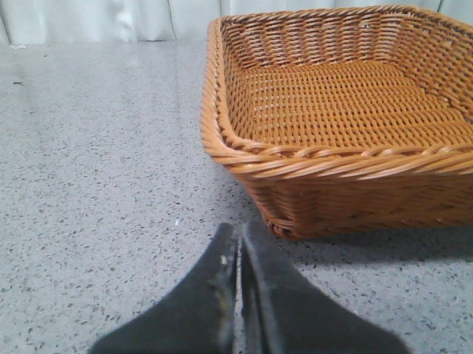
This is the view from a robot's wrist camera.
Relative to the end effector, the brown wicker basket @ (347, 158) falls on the right.
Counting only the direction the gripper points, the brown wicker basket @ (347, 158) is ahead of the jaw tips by 3.7 cm.
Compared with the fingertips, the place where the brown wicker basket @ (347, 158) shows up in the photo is higher.
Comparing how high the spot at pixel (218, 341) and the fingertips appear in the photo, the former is lower.
